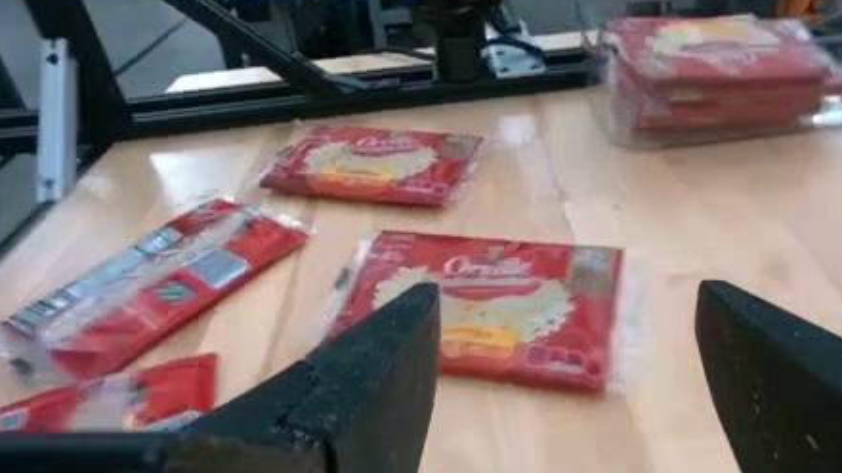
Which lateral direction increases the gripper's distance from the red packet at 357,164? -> right
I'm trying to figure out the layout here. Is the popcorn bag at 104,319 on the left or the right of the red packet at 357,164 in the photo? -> left
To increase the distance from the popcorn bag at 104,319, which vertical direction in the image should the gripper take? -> up
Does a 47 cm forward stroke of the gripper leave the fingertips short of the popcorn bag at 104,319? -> no
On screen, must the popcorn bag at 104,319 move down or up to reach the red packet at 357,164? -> up
